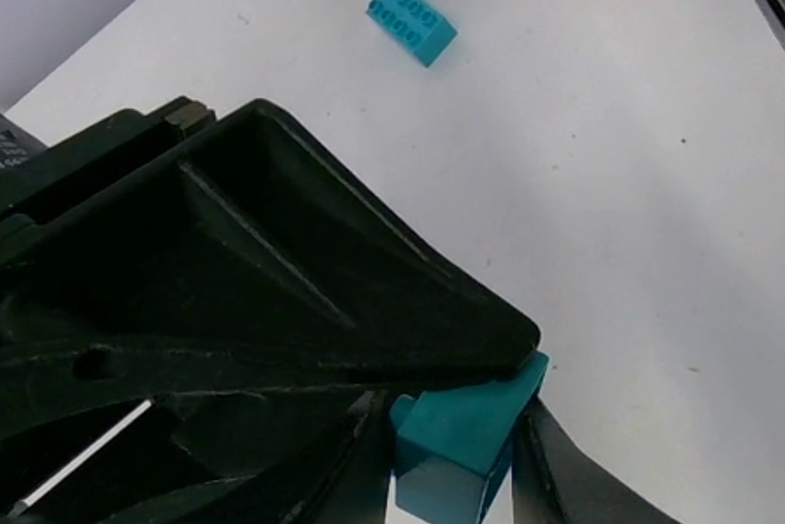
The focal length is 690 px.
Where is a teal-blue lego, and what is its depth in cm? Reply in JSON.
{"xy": [452, 431], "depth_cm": 13.1}
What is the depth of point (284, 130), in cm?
14.4
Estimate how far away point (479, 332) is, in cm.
13.4
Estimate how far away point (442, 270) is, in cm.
14.1
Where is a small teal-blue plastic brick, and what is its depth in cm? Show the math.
Position in the image: (414, 23)
Edges: (396, 37), (426, 3)
Span in pixels = sqrt((426 - 396)**2 + (37 - 3)**2) = 45 px
Actual span ~ 3.0 cm
Distance from the camera = focal length * actual span / span in pixels = 690 * 3.0 / 45 = 46.0 cm
